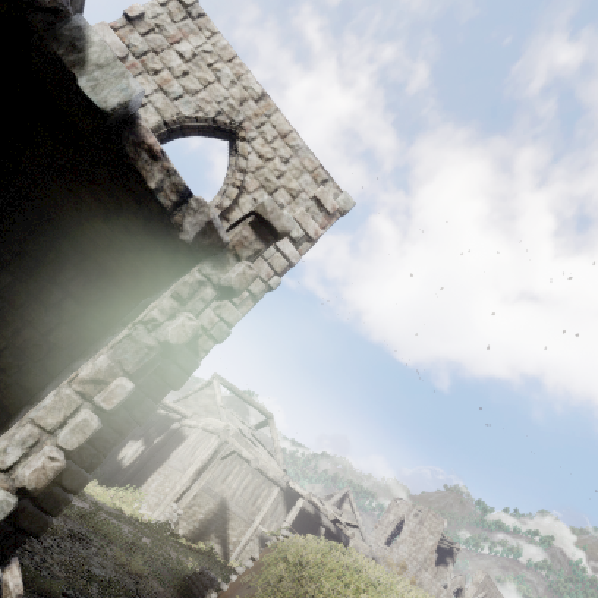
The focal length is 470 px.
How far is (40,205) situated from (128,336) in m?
4.95

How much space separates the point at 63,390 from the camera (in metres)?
4.74

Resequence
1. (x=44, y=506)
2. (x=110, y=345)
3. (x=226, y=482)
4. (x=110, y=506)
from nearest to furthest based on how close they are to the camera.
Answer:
(x=110, y=345), (x=44, y=506), (x=110, y=506), (x=226, y=482)

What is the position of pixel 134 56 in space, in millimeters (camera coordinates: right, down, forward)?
(-3261, -4869, 10089)

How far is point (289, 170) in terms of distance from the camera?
11.4 m

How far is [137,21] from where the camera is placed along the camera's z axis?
10213 mm

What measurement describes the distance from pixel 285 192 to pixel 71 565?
9.51m

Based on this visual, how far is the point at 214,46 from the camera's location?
10.9 m

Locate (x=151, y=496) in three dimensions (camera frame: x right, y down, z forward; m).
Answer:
(-7.18, 9.77, 23.46)

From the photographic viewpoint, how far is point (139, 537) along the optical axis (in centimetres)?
1652

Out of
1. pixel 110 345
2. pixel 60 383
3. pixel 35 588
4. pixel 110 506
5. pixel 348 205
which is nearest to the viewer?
pixel 110 345

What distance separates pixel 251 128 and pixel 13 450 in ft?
28.6

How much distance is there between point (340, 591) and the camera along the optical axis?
375 inches

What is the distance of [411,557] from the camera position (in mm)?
35870

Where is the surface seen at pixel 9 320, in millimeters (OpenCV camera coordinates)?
(-4918, 384, 8547)

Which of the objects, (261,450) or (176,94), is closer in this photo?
(176,94)

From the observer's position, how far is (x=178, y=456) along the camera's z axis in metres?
25.1

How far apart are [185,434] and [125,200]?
23.2 metres

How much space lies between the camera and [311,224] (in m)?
11.4

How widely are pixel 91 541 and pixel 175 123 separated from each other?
37.0ft

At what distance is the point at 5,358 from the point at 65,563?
5347 mm

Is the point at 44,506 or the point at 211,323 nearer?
the point at 44,506

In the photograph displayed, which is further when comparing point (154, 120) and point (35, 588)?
point (154, 120)
